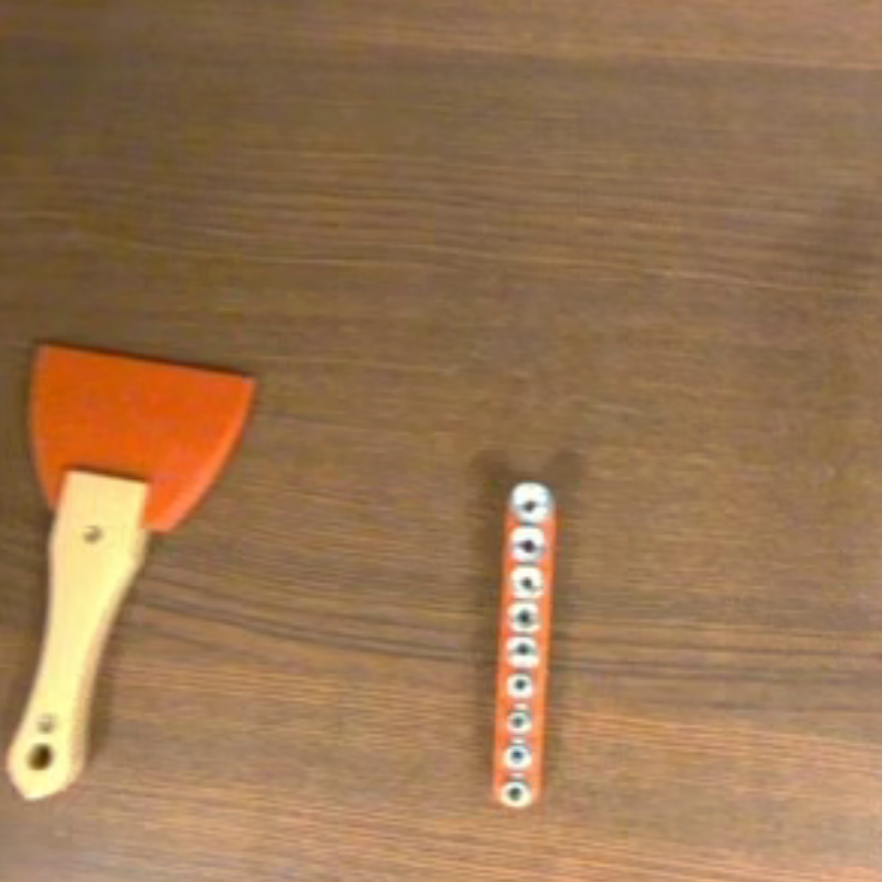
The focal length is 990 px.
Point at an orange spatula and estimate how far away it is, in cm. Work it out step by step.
Pixel: (137, 418)
Endpoints: (79, 770), (146, 362)
Apparent size = √((146 − 79)² + (770 − 362)²) = 413 px
Actual size ≈ 16.9 cm
Depth = focal length × actual size ÷ apparent size = 990 × 16.9 ÷ 413 = 40.5 cm
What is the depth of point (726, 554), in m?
0.39
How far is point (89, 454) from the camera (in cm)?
40.9
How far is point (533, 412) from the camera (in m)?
0.40
